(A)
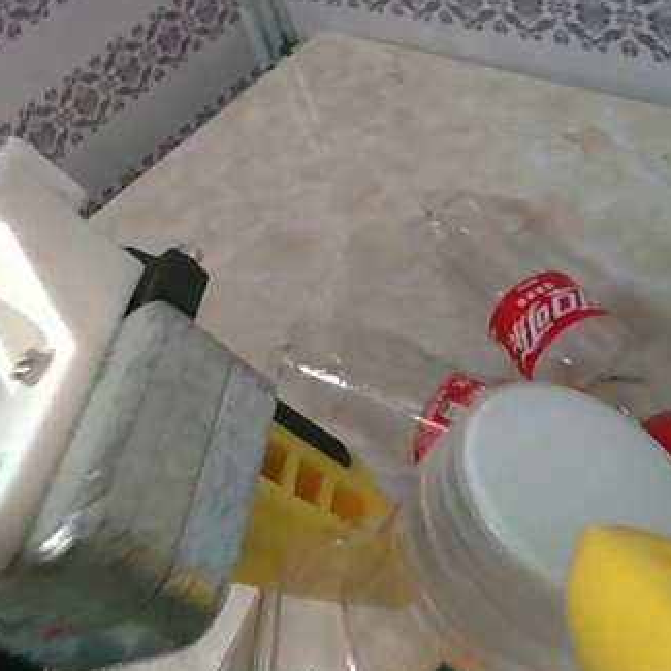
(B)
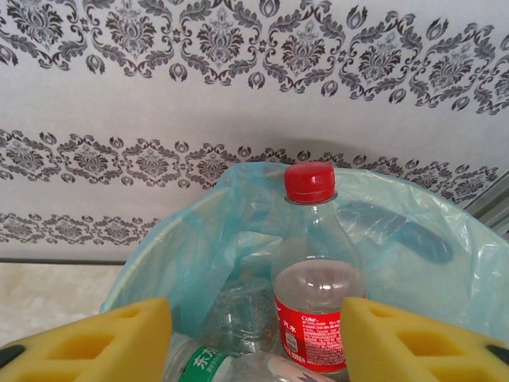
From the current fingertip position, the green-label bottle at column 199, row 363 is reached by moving 0.034 m left, 0.100 m down and 0.055 m forward.
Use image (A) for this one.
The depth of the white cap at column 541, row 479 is 0.115 m.
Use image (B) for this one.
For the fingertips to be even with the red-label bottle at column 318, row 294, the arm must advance 0.080 m.
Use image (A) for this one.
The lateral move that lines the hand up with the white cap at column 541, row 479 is 0.045 m right.
